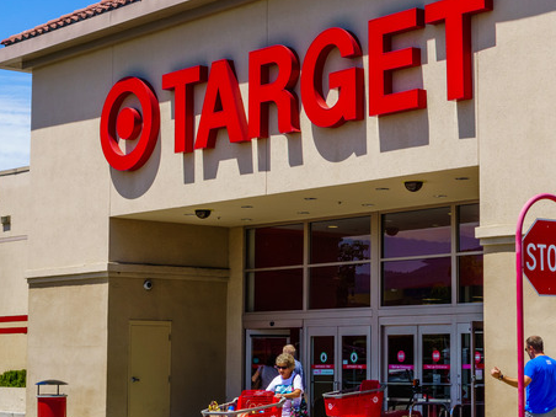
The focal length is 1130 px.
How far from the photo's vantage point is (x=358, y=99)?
19568 mm

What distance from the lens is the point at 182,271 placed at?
86.1 feet

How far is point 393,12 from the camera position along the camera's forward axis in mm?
19421

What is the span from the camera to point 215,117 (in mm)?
22331

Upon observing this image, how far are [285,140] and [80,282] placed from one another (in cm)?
715

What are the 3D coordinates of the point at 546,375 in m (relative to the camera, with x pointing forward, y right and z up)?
(13.79, 3.31, -2.06)

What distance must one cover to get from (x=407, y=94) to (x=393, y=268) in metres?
6.11

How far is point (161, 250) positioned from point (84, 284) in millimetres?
1903

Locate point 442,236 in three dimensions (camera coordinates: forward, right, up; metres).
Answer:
(22.86, 3.34, -0.57)

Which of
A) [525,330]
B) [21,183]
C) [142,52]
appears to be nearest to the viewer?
[525,330]

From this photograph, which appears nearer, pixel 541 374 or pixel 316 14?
pixel 541 374

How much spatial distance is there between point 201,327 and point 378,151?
9.01 metres

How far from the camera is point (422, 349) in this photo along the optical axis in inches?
904

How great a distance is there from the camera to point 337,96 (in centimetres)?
2016

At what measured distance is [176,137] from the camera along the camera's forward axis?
23.2 meters

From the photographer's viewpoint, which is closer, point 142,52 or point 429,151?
point 429,151

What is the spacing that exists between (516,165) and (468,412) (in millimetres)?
6332

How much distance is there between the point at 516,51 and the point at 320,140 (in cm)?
424

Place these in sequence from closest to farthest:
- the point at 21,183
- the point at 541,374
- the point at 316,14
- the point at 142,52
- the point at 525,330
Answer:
the point at 541,374, the point at 525,330, the point at 316,14, the point at 142,52, the point at 21,183

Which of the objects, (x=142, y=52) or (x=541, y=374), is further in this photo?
(x=142, y=52)

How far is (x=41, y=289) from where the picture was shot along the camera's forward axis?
2682cm

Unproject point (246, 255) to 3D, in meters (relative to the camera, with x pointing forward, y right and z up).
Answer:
(27.21, -0.75, -1.13)

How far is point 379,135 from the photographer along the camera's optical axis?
63.6ft
